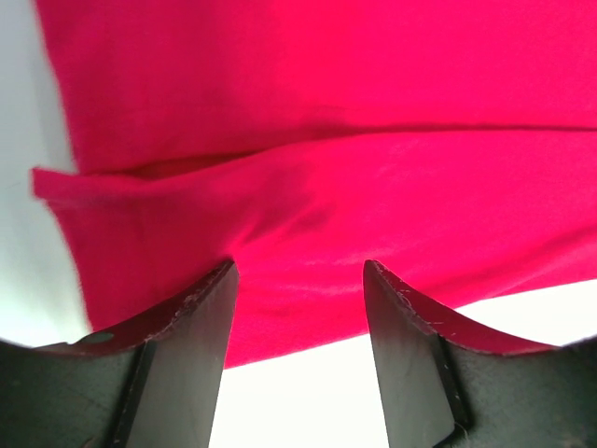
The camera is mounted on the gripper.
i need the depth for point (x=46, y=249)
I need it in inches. 4.8
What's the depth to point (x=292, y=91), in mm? 123
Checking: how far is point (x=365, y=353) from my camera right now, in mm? 219
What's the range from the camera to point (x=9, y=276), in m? 0.123
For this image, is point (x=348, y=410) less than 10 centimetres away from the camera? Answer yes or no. no
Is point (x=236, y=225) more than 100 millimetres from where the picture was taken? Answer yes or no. yes
